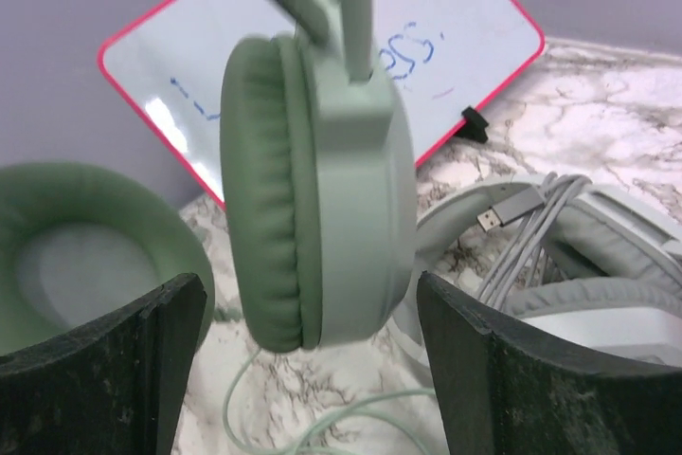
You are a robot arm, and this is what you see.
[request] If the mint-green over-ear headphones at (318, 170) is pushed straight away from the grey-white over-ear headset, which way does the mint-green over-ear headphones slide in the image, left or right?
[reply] Left.
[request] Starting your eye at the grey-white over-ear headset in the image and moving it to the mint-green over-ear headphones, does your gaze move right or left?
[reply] Left.
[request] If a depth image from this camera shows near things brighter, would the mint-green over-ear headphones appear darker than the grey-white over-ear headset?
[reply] No.
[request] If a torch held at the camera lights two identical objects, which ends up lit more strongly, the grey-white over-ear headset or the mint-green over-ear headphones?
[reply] The mint-green over-ear headphones.
